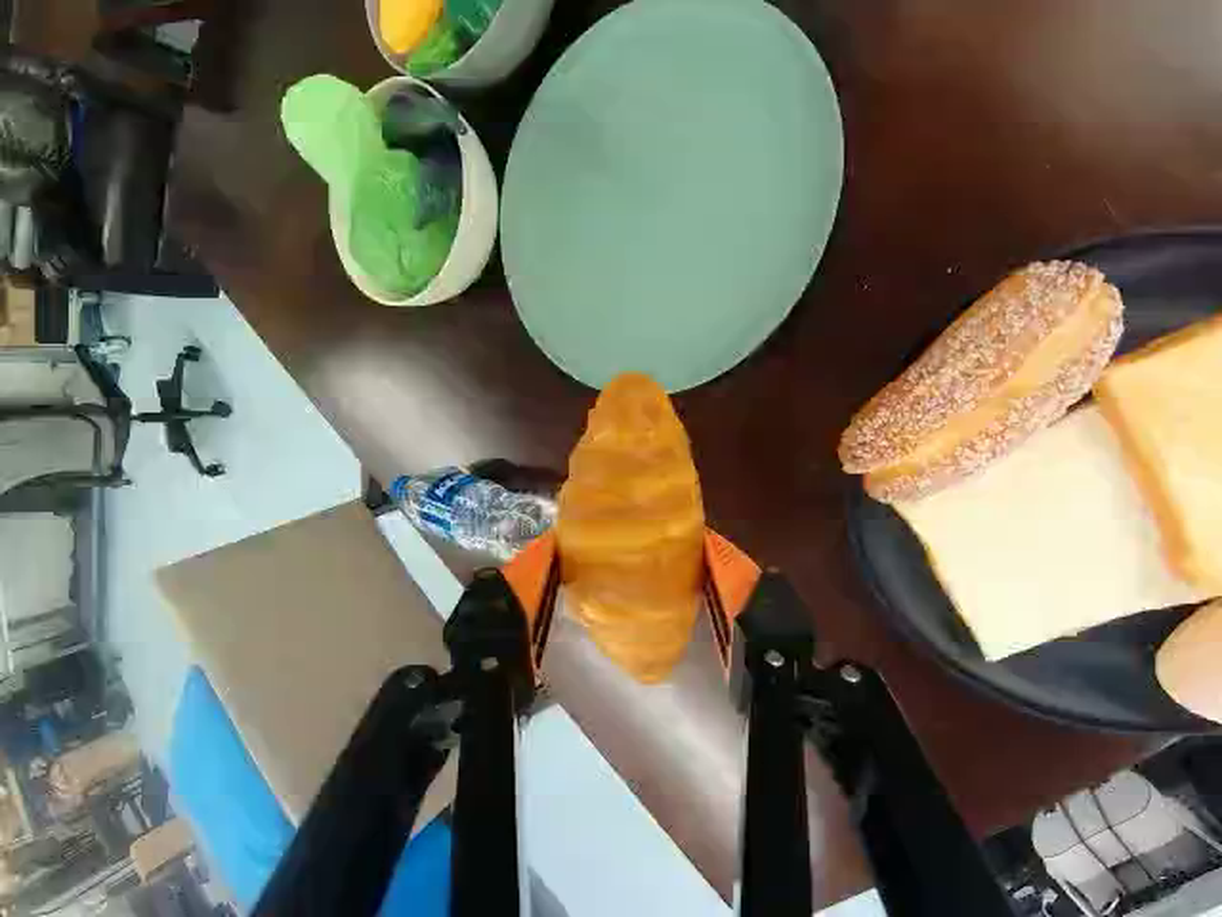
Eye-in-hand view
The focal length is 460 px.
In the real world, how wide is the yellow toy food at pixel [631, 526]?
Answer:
5.4cm
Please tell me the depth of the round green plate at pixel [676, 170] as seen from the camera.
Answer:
31.1cm
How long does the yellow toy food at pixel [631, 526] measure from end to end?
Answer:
11.7cm
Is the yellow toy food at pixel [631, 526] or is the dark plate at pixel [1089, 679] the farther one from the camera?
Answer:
The dark plate
